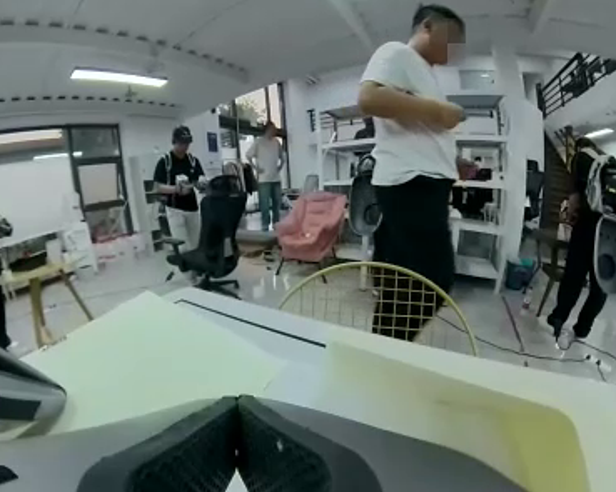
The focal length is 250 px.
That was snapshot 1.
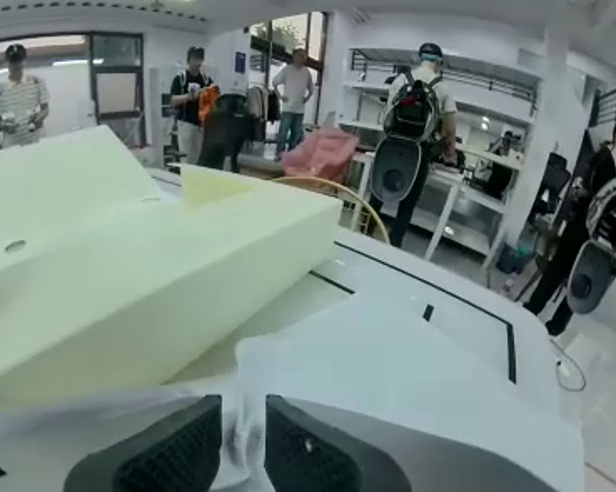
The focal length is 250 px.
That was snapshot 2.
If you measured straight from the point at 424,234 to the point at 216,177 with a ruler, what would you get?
9.4 feet
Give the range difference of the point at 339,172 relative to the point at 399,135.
3.6 feet
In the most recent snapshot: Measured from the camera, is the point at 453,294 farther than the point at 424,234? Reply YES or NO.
NO
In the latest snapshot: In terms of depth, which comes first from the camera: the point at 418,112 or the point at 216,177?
the point at 216,177
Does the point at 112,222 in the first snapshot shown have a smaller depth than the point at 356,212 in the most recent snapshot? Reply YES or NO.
NO
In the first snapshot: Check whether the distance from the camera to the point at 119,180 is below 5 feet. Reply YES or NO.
NO
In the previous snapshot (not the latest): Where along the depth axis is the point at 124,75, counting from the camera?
6.7 feet
